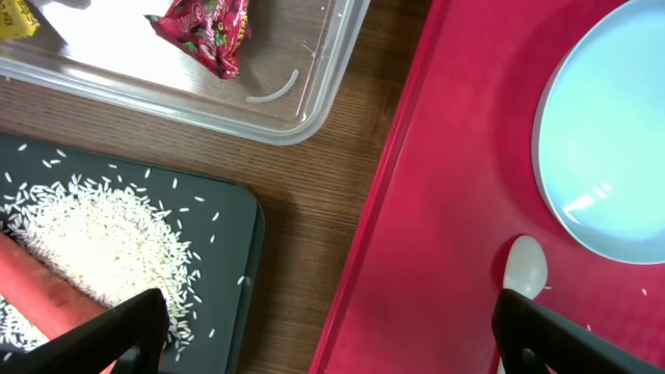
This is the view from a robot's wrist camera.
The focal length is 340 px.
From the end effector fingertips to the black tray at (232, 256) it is 6 inches.
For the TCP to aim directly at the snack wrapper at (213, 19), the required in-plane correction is 2 inches to the left and 3 inches up.
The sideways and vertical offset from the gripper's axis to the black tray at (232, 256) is 3 inches to the left and 3 inches down.
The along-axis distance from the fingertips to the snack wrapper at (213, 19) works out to 5 inches.
